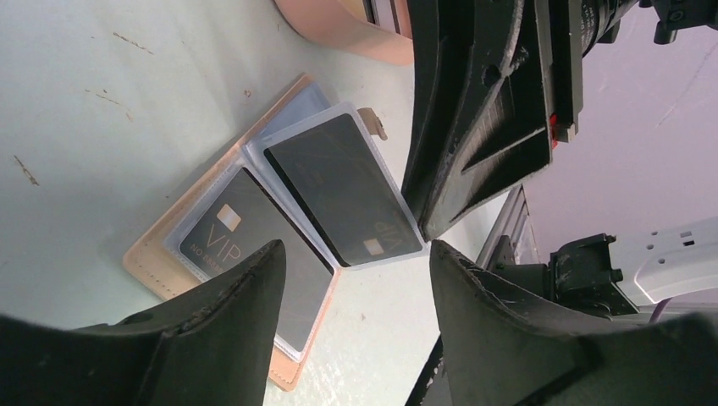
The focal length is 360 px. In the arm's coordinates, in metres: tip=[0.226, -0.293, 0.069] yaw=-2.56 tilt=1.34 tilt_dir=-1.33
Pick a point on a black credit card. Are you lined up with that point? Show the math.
Black credit card: pixel (325, 165)
Where the gripper would land if lowered straight down: (255, 260)
Error right in the image ≈ -0.002 m
Error up in the image ≈ 0.040 m
Image right, in the arm's axes = (cos(yaw), sin(yaw)) = (cos(-2.56), sin(-2.56)) = (-0.836, -0.549)
Image up, in the arm's axes = (-sin(yaw), cos(yaw)) = (0.549, -0.836)
Move = error right × image right + error up × image up = -0.002 × (-0.836, -0.549) + 0.040 × (0.549, -0.836) = (0.024, -0.032) m
Goal = tip + move = (0.226, -0.293) + (0.024, -0.032) = (0.250, -0.325) m
Distance to move = √(0.024² + (-0.032)²) = 0.040 m
Lined up (within 0.02 m)? 0.040 ≥ 0.02, so no
